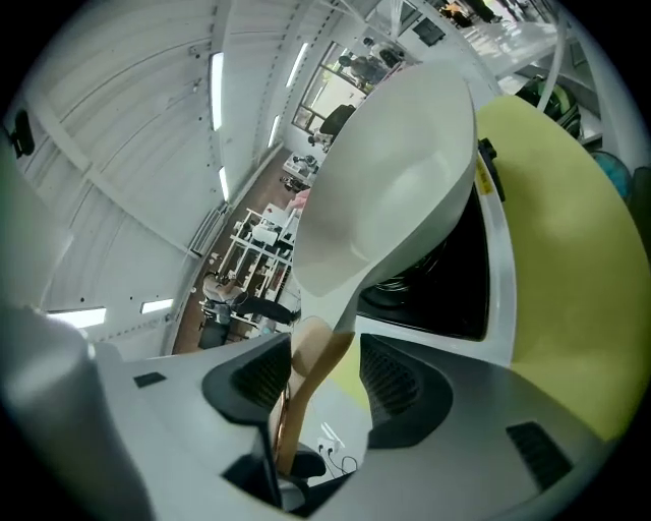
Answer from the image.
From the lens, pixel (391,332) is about 16 cm away.
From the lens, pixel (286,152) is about 501 cm away.
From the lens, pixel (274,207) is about 455 cm away.
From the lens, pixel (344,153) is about 25 cm away.
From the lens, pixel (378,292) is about 20 cm away.
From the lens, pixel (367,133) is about 21 cm away.
